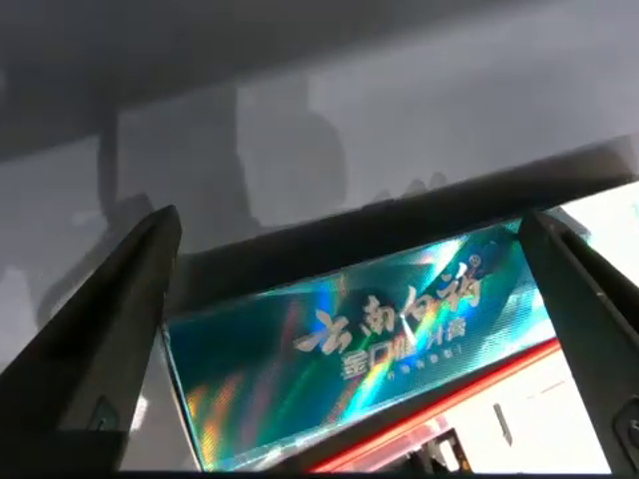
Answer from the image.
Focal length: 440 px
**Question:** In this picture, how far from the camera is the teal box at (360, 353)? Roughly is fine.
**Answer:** 0.13 metres

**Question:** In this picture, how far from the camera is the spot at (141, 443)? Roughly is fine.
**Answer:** 0.15 metres

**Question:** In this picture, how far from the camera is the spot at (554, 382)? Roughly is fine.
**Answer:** 0.17 metres

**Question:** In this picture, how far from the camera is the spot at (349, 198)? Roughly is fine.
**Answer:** 0.17 metres

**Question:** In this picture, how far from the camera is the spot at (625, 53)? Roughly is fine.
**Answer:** 0.20 metres

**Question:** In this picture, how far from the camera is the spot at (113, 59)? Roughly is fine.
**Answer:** 0.15 metres

